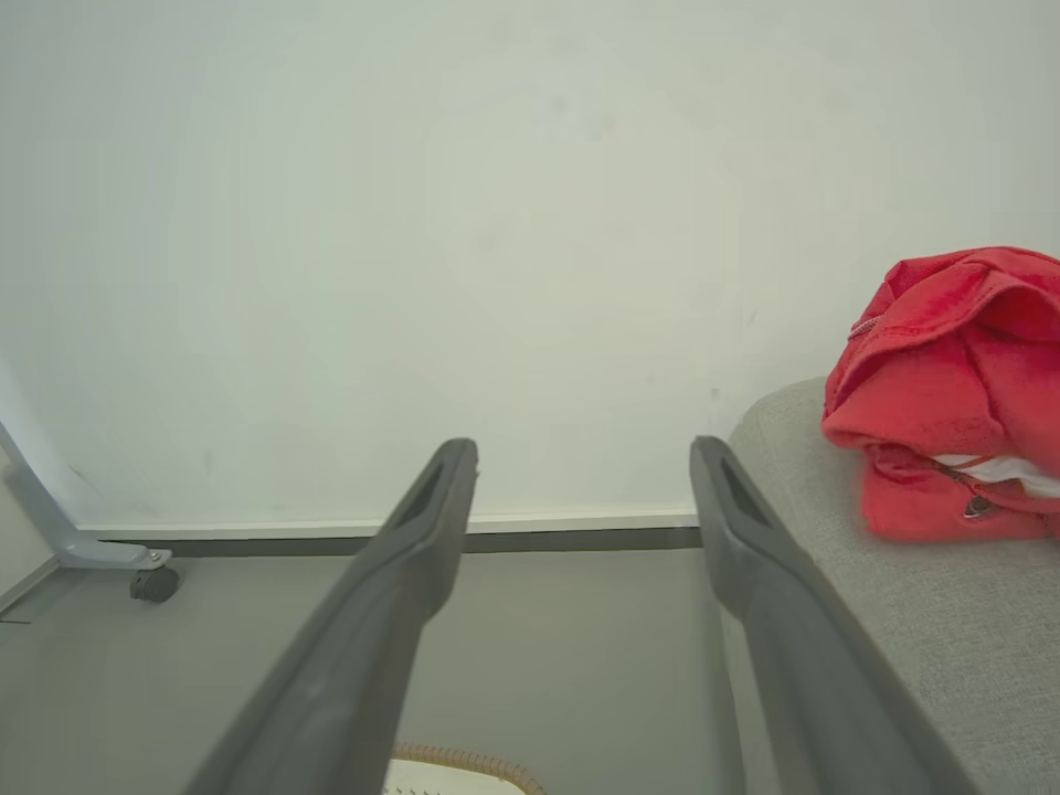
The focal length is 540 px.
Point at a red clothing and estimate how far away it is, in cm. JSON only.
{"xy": [1040, 366], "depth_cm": 24.3}
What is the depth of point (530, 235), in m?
0.603
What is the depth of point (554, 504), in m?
0.781
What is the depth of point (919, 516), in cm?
28.7
